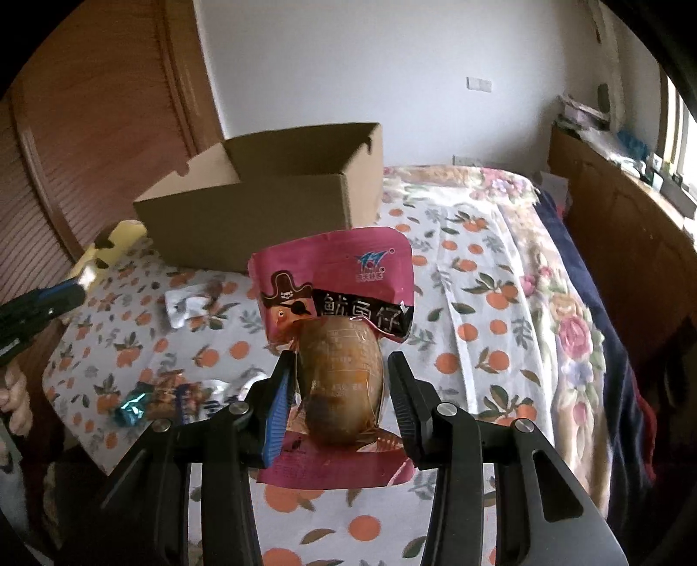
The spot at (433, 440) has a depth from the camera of 7 cm.
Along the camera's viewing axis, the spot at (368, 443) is 8 cm out.
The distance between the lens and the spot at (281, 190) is 22 cm.
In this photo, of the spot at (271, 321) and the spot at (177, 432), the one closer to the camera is the spot at (177, 432).
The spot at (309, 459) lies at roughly 8 cm from the camera.
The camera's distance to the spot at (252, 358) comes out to 23 cm.
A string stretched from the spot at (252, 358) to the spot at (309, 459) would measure 16 cm.
